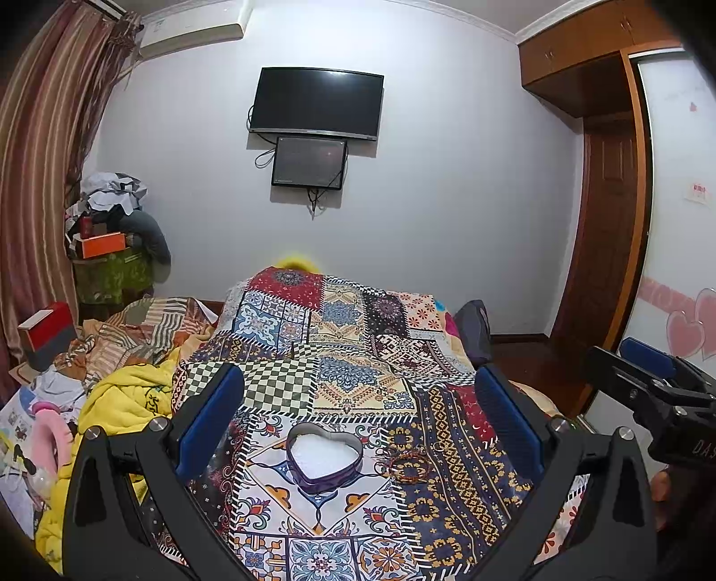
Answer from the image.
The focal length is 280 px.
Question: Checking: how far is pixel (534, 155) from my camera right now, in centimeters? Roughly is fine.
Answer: 155 centimeters

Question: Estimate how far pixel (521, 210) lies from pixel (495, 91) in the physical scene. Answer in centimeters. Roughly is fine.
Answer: 90 centimeters

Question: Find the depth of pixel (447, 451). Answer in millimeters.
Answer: 358 millimeters

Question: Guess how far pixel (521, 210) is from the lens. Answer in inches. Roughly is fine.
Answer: 66 inches

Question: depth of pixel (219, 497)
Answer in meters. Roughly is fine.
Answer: 0.23 meters

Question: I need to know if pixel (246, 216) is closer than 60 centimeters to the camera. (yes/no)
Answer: no

